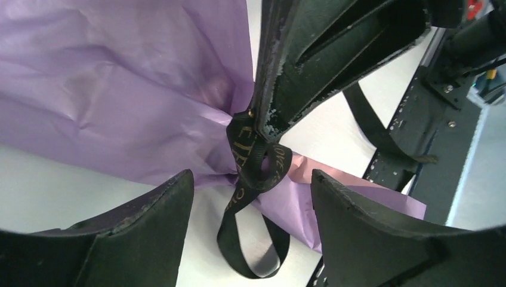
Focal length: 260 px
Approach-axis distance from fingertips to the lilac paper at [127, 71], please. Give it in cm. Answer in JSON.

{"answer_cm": 8.4}

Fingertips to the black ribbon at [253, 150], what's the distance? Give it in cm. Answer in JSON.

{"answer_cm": 3.3}

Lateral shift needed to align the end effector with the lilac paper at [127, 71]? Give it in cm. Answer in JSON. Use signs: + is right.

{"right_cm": -9.4}

